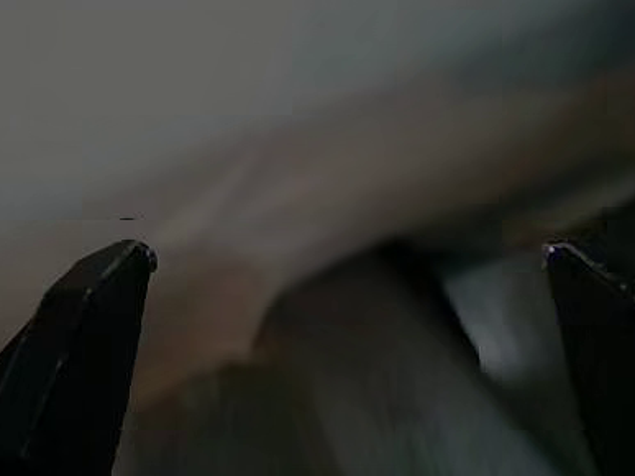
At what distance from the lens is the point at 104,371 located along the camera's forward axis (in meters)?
0.089

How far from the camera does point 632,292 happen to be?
0.289 feet

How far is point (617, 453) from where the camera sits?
9.0cm

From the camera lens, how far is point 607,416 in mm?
93

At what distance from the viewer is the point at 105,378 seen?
0.090 meters

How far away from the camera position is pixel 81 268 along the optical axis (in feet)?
0.313
